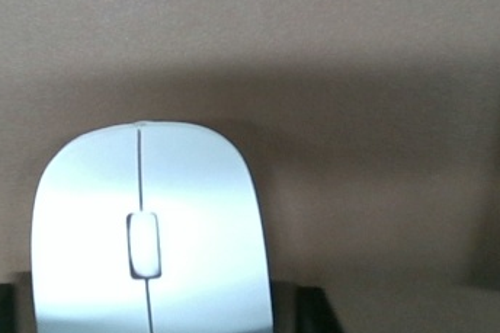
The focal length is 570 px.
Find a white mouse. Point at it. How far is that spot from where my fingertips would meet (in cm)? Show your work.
Where the fingertips would meet: at (155, 306), depth ~ 16.4 cm
White mouse: at (151, 282), depth ~ 13.5 cm
Ahead = object depth - fingertip depth = 13.5 - 16.4 = -2.9 cm
Right of the fingertips ~ 0.1 cm
Down from the fingertips ~ -1.7 cm
Distance = sqrt(ahead**2 + right**2 + down**2) = sqrt((-2.9)**2 + 0.1**2 + (-1.7)**2) = 3.4 cm
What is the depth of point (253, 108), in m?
0.148
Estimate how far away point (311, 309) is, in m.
0.136
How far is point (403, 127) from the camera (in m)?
0.147
